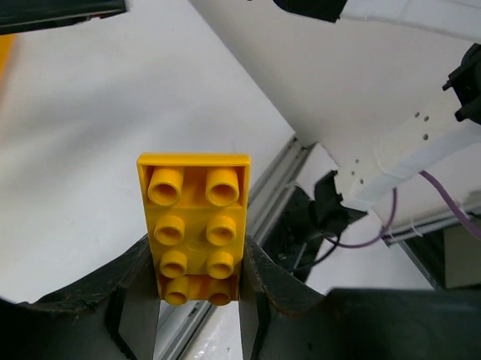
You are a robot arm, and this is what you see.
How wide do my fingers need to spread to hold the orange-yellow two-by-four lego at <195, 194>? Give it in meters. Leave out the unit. 0.032
